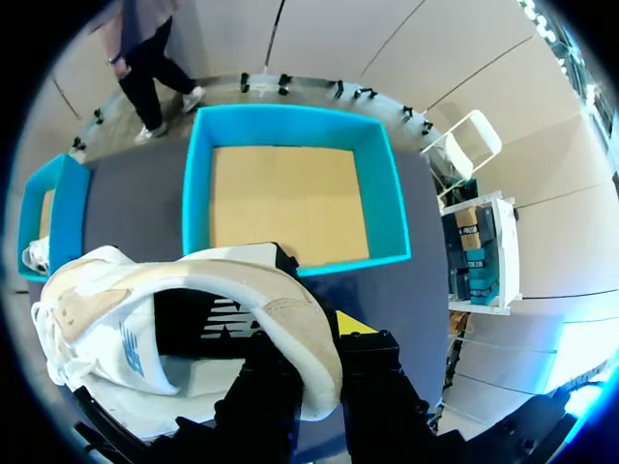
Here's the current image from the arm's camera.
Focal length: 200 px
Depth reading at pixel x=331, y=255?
44.8 centimetres
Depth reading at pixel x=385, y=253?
41.9 centimetres
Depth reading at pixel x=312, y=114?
34.3 centimetres
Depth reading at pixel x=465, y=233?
117.5 centimetres
